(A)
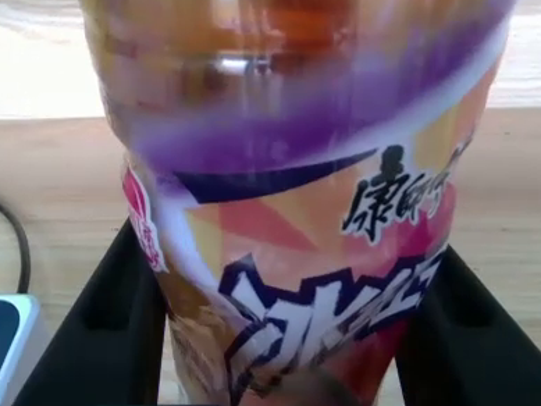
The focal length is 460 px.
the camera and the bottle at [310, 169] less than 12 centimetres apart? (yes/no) yes
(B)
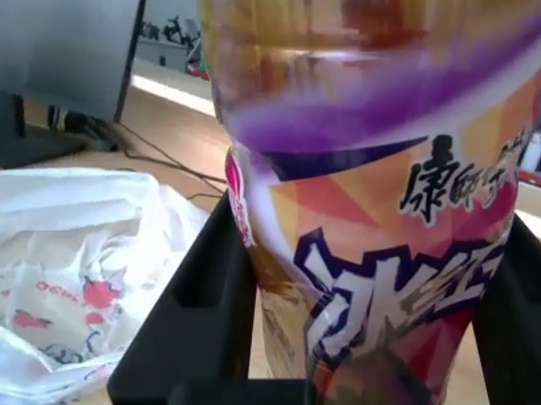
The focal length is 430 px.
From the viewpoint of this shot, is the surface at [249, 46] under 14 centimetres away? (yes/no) yes
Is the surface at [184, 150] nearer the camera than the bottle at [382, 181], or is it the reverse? the bottle at [382, 181]
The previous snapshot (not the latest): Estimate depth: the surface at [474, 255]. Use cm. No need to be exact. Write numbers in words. twenty-six centimetres
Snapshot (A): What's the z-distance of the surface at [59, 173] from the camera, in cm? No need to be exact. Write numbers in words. thirty-four centimetres
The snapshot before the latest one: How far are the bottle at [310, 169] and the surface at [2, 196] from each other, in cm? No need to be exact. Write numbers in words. thirty-two centimetres
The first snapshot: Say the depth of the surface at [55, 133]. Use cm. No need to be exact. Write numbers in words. thirty-nine centimetres
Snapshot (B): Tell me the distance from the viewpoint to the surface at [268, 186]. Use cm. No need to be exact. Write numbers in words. seven centimetres
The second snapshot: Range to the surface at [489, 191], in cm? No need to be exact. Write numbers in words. seven centimetres
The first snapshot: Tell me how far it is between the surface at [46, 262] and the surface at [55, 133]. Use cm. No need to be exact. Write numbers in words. seventeen centimetres
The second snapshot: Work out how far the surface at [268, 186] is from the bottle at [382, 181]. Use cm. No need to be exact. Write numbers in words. two centimetres
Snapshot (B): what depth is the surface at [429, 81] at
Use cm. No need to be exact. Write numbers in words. six centimetres
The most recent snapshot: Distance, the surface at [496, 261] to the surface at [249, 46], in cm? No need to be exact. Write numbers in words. six centimetres
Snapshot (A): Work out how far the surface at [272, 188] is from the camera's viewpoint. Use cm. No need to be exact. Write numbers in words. six centimetres
